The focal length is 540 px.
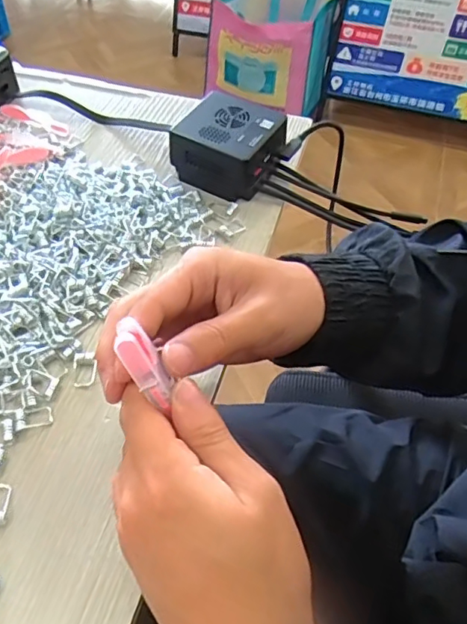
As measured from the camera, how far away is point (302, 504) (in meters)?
0.476

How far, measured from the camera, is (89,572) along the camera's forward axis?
291 millimetres

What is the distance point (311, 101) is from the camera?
1640 millimetres

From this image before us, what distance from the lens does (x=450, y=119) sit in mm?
1630

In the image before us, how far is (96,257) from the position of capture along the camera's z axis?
40.3cm

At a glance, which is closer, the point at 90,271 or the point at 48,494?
the point at 48,494

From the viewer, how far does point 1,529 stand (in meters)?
0.299

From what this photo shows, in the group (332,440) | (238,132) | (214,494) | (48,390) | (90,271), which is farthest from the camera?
(332,440)

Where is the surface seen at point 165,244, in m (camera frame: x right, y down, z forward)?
(-0.055, -0.054, 0.420)

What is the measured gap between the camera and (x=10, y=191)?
43.4 cm

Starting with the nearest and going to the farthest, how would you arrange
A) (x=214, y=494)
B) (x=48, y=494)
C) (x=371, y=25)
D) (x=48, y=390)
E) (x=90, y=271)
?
1. (x=214, y=494)
2. (x=48, y=494)
3. (x=48, y=390)
4. (x=90, y=271)
5. (x=371, y=25)

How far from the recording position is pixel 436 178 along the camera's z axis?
5.270 feet

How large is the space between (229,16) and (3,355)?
55.31 inches

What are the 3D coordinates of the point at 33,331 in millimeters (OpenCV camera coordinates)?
(-139, 14, 361)

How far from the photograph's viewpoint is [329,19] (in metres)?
1.518

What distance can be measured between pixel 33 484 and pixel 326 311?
19.8 cm

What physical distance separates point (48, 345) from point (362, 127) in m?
1.559

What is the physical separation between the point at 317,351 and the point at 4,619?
219 millimetres

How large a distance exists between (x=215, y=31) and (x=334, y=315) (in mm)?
1488

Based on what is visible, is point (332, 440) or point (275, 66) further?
point (275, 66)

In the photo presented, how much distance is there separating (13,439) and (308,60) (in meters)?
1.454

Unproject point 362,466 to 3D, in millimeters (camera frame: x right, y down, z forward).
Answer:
(112, 135, 497)
